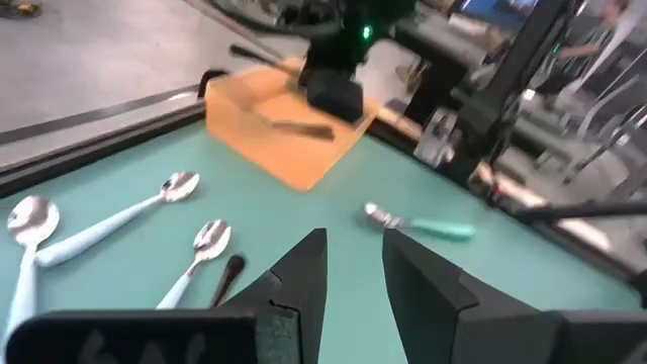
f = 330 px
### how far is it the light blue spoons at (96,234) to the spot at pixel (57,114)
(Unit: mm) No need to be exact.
1686mm

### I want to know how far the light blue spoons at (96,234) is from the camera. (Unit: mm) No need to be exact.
277mm

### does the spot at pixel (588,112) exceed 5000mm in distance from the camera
no

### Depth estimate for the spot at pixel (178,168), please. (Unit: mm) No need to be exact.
376mm

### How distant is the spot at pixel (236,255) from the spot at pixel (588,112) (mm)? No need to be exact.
4052mm

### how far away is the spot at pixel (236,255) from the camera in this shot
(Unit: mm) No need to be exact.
319mm

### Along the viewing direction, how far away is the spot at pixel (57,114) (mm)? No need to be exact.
1524mm

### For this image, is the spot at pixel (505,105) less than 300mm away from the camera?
no

